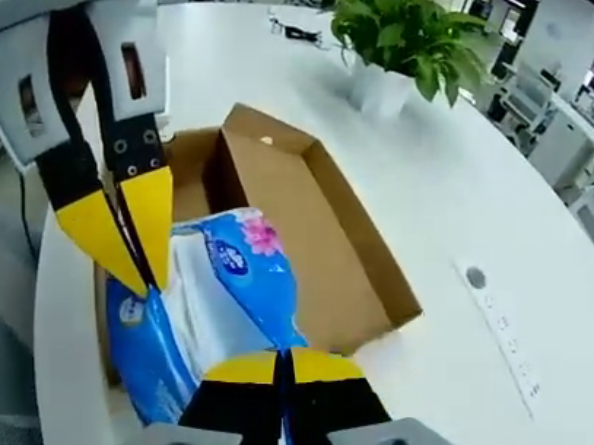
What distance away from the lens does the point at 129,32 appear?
93mm

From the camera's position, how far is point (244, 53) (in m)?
0.80

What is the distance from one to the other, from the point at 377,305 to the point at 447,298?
12.8 centimetres

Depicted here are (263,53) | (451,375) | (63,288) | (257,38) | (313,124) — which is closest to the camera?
(63,288)

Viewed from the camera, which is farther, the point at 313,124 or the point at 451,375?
the point at 313,124

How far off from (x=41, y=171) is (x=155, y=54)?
0.06 meters

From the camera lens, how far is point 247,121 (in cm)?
39.3

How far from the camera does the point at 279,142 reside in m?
0.44

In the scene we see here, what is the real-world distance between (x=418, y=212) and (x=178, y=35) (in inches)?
37.05

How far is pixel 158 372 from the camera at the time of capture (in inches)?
4.26

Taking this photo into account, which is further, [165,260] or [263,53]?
[263,53]

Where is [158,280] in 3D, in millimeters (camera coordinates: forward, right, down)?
(111, -54, 23)

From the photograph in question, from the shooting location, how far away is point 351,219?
1.306 ft

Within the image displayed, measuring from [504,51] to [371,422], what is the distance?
6.03 metres

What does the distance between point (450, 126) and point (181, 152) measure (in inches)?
27.67

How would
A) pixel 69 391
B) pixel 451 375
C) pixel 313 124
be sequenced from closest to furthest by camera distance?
pixel 69 391 → pixel 451 375 → pixel 313 124

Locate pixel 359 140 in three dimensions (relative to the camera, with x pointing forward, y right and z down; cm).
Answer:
(58.8, 12.5, -16.1)

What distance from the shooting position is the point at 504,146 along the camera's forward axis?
76.6cm

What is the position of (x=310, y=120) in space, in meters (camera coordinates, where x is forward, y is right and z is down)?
(0.602, 0.028, -0.208)

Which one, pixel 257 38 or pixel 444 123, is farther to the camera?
pixel 257 38

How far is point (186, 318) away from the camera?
12.3cm

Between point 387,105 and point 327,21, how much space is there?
0.95 m

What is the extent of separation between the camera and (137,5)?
9.2 cm
